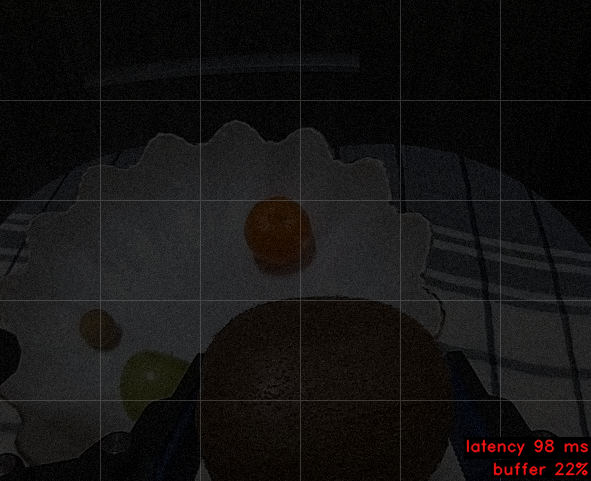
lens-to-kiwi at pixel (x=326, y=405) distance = 7.6 centimetres
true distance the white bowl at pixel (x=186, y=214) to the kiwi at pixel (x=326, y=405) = 28.1 centimetres
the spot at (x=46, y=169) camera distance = 99.7 centimetres
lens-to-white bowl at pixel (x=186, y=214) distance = 33.5 centimetres
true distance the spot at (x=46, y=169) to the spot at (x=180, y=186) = 90.0 centimetres
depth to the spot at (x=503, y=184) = 36.5 centimetres
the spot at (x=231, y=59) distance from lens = 74.5 centimetres
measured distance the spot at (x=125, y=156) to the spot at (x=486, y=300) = 39.6 centimetres
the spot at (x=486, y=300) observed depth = 28.2 centimetres
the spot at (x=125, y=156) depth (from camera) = 44.5 centimetres
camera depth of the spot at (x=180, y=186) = 33.4 centimetres
